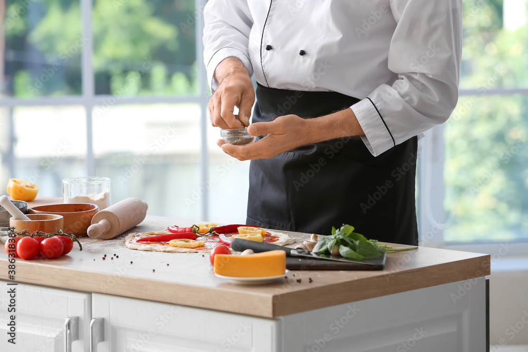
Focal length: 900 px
Prompt: Can you tell if the white plate is more than 3 meters away from the camera? Write 1 for yes and 0 for no.
Response: 0

Prompt: Which one is closer up, the wooden bowl at pixel (71, 216) or the wedge of cheese?
Response: The wedge of cheese

Prompt: Range to the kitchen knife? [m]
Response: ~1.51 meters

